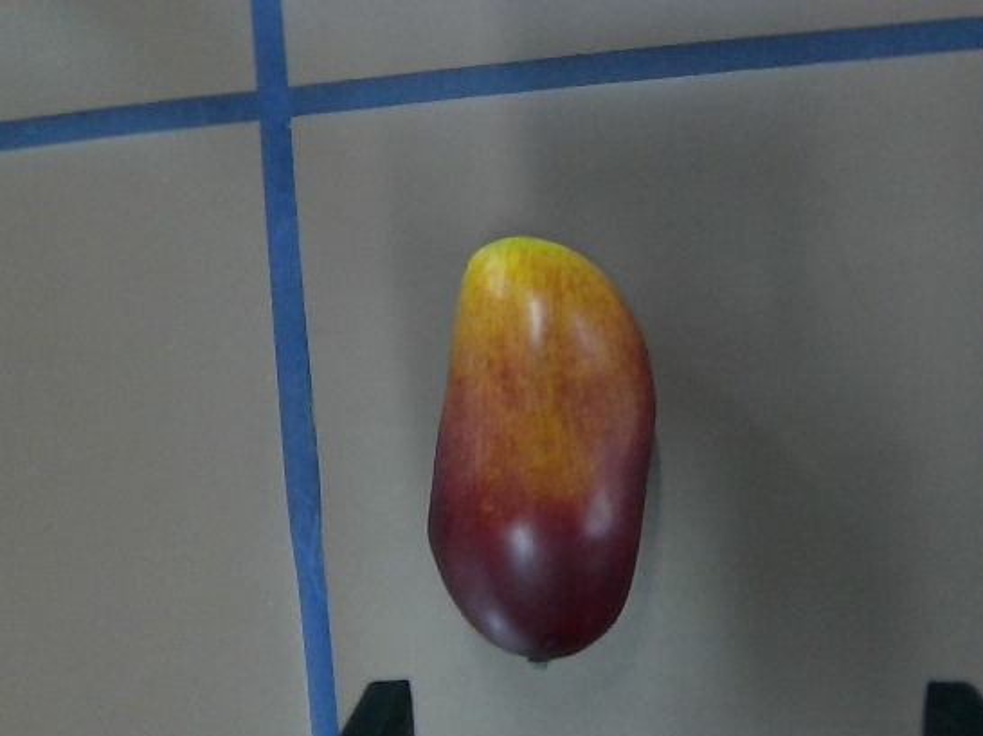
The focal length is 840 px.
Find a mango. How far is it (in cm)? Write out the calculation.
Location: (542, 475)
Edges: (516, 653), (572, 250)
Span in pixels = sqrt((572 - 516)^2 + (653 - 250)^2) = 407 px
Actual span: about 12.5 cm
Depth = focal length * actual span / span in pixels = 840 * 12.5 / 407 = 25.8 cm
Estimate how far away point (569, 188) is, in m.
0.275
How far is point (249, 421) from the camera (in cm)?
29.3
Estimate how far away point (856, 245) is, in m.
0.270
